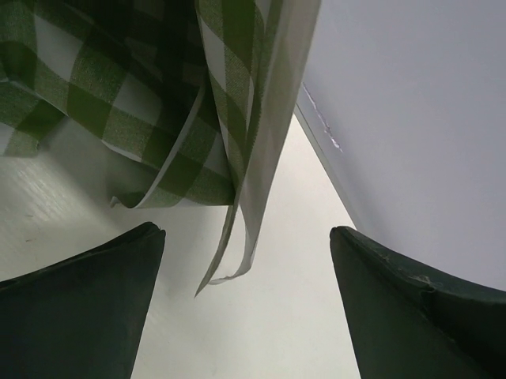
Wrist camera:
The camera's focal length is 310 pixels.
What advance is still needed to bring the fingertips level with the green-and-white checked cloth @ column 83, row 55 (inches)? Round it.

3 inches.

How far is the green-and-white checked cloth @ column 83, row 55 displaced sideways from the gripper fingers (inches)? Round it.

4 inches to the left.

